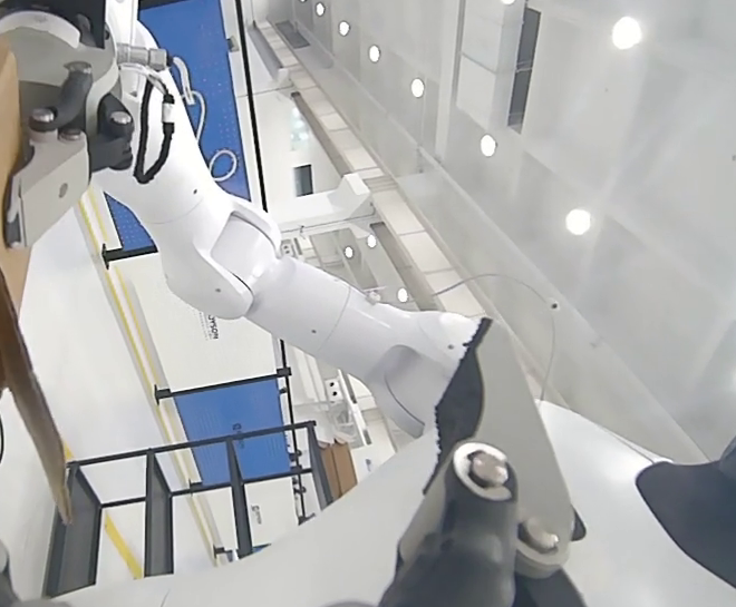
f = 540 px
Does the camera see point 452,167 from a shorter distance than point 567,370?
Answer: no
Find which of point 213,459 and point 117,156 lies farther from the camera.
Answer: point 213,459
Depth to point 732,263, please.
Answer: 12.8 feet
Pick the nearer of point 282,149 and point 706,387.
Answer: point 706,387
